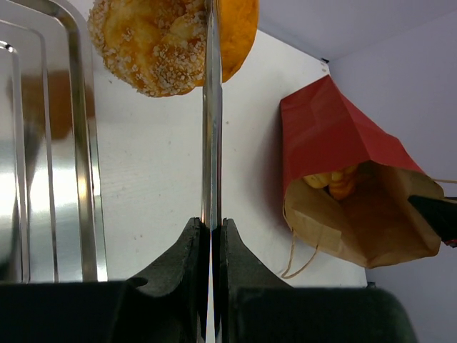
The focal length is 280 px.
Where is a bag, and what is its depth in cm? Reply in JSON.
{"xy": [372, 229], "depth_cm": 60.0}
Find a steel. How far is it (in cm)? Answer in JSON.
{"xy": [51, 221], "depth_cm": 25.6}
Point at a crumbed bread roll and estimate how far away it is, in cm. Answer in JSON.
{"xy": [150, 42], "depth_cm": 18.5}
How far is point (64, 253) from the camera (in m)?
0.260
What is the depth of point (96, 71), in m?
0.312
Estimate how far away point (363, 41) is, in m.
0.796
